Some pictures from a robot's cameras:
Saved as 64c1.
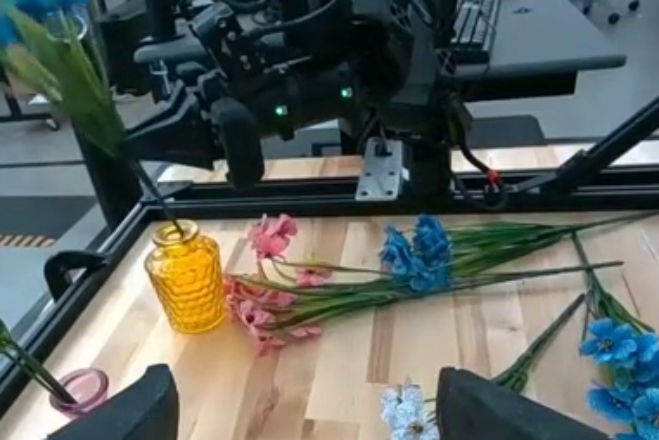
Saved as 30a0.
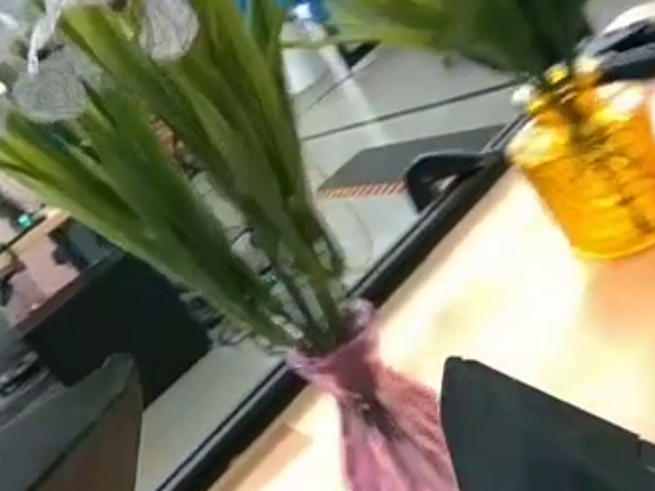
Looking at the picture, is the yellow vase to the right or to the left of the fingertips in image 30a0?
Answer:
Right
